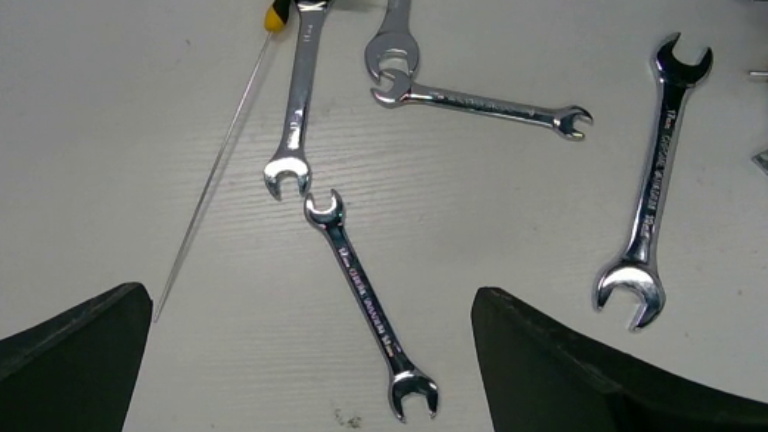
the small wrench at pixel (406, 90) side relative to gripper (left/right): right
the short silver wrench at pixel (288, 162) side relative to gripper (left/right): left
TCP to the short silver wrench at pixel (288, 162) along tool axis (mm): 182
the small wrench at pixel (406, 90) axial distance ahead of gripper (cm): 21.8
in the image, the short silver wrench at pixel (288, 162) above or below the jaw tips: above
